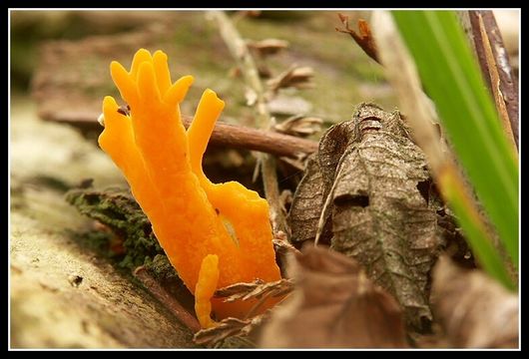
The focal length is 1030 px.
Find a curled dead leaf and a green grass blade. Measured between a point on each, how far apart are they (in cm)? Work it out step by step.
Curled dead leaf: pixel (333, 307), depth ~ 15.2 cm
Green grass blade: pixel (466, 115), depth ~ 15.0 cm
Difference across the image ~ 3.4 cm
Depth difference = 15.2 - 15.0 = 0.2 cm
Total distance = sqrt(difference across the image**2 + depth difference**2) = sqrt(3.4**2 + 0.2**2) = 3.4 cm
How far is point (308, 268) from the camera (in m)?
0.154
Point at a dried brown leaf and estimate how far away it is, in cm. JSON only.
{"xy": [374, 205], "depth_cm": 17.6}
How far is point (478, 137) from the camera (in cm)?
15.0
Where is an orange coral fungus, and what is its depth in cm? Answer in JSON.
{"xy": [183, 186], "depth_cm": 18.6}
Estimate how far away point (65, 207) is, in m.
0.256
